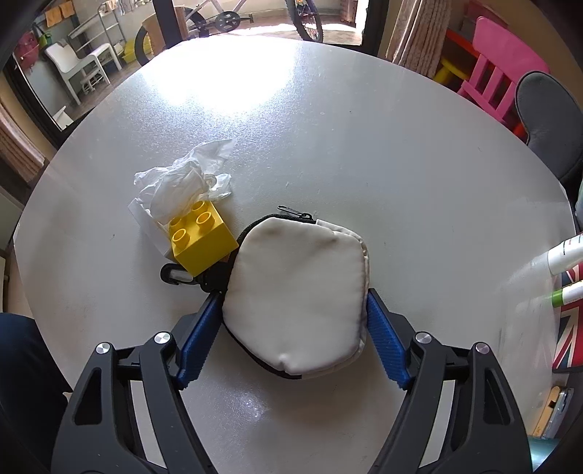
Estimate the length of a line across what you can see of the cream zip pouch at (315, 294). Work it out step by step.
Real size ≈ 7.1 cm
Opposite edges: (226, 289), (367, 297)
Apparent size = √((367 - 226)² + (297 - 289)²) = 141 px
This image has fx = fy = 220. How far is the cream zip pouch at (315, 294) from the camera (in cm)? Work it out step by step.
Distance = focal length · real size / apparent size = 220 · 7.1 / 141 = 11.1 cm
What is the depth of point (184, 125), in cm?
18.2
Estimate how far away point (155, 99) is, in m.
0.213
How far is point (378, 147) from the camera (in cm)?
16.5
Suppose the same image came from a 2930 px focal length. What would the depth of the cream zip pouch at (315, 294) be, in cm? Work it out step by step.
Distance = focal length · real size / apparent size = 2930 · 7.1 / 141 = 147.5 cm
